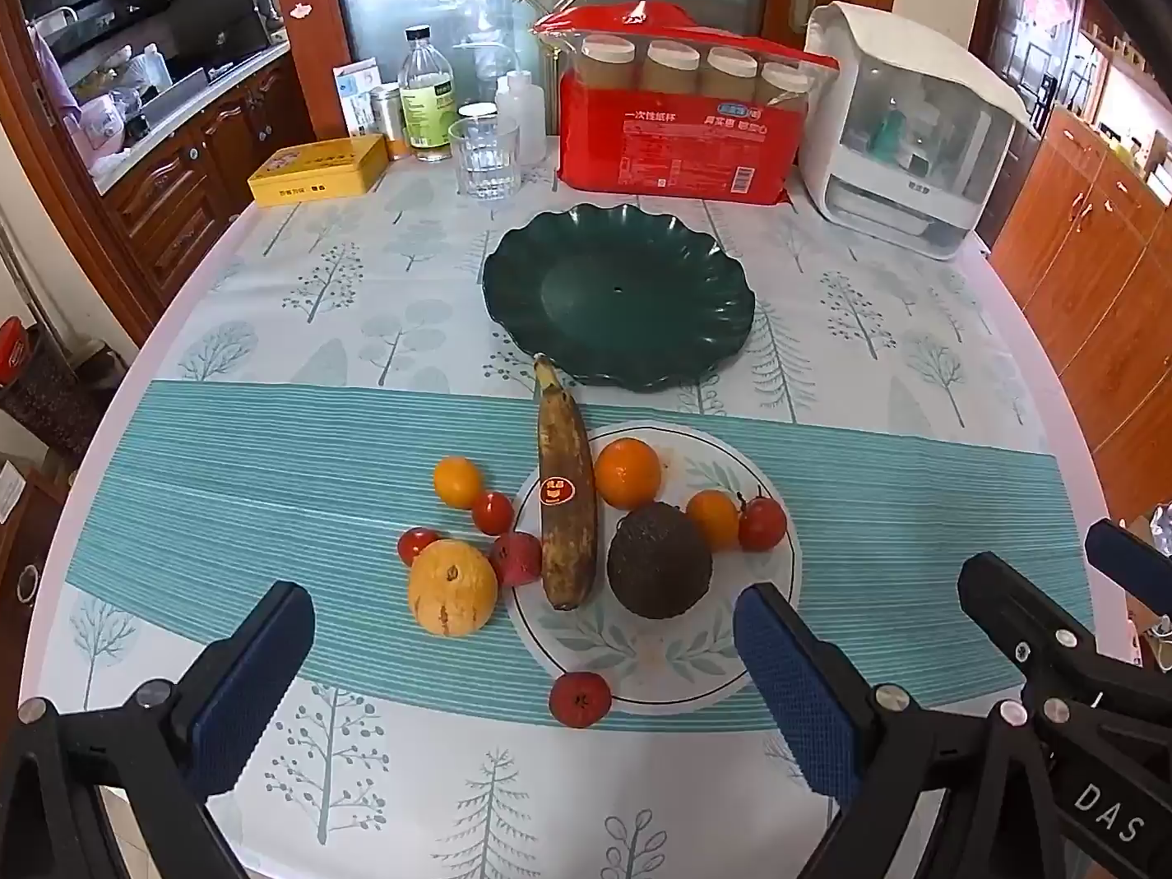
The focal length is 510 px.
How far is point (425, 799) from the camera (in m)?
0.240
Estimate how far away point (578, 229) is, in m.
0.484
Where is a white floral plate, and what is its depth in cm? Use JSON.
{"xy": [660, 664], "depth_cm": 27.9}
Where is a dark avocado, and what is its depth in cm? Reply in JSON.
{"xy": [660, 561], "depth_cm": 26.2}
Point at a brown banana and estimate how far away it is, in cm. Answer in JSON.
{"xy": [568, 501], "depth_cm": 30.4}
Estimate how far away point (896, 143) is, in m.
0.401
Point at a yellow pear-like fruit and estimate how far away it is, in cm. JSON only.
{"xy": [454, 583], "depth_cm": 26.5}
